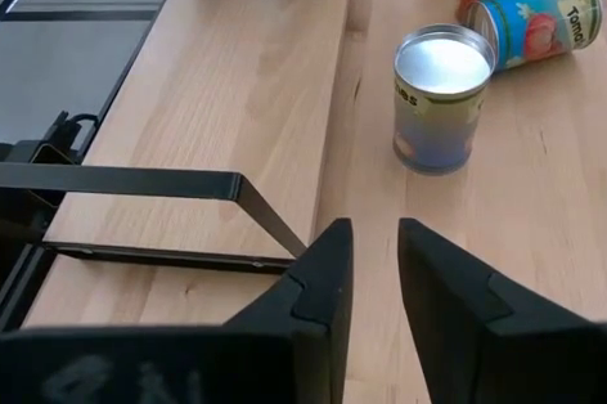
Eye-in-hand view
- the blue-labelled can near x=536, y=22 depth: 350 mm
- the silver-topped can near x=445, y=55 grip opening: 61 mm
- the silver-topped can near x=445, y=55 distance from lens: 286 mm
- the silver-topped can near x=445, y=55 long side: 114 mm
